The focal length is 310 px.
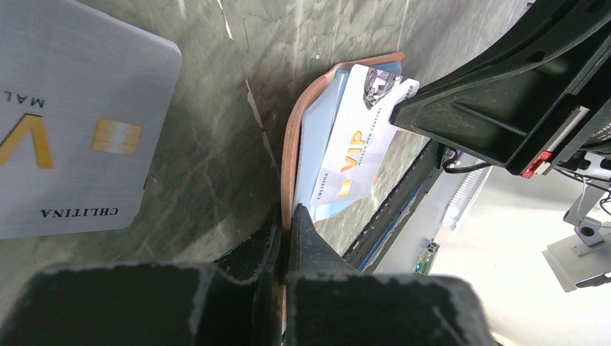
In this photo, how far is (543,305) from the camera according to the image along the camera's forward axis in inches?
59.36

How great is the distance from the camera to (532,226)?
3.855 feet

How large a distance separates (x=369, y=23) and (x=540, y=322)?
209.7 centimetres

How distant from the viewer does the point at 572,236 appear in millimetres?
836

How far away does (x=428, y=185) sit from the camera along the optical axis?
46.7 cm

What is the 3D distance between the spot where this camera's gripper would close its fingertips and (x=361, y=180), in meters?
0.073

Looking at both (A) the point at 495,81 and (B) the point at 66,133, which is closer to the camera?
(B) the point at 66,133

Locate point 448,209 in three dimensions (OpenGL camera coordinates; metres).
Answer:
(0.374, -0.090, -0.807)

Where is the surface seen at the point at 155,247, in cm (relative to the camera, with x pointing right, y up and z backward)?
(-5.8, -2.8, -12.0)

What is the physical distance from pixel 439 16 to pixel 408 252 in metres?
0.461

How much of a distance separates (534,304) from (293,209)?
1.944 m

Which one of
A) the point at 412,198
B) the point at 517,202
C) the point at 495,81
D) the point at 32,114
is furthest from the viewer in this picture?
the point at 517,202

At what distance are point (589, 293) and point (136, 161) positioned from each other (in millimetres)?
1738

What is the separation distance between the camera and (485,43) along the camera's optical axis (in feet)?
1.344

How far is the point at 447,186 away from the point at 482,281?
1.386m

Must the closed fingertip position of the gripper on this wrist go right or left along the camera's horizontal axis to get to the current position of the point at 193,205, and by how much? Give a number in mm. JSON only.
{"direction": "left", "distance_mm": 39}

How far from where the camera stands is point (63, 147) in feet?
0.235

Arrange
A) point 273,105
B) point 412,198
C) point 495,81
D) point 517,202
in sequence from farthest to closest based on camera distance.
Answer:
point 517,202 > point 412,198 > point 495,81 > point 273,105

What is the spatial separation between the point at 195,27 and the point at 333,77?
0.078 metres

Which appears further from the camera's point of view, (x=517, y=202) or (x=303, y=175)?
(x=517, y=202)

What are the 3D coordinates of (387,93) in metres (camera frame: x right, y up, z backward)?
(0.048, 0.047, -0.179)

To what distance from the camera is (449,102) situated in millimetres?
186

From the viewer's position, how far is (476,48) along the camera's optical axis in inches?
15.07

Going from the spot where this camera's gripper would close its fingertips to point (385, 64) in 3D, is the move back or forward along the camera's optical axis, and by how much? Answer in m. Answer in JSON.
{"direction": "forward", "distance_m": 0.050}

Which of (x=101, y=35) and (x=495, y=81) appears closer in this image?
(x=101, y=35)

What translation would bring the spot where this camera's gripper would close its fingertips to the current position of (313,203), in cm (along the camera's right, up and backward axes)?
(1.1, 0.1, -3.2)

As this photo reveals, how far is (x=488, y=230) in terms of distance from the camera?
1363 millimetres
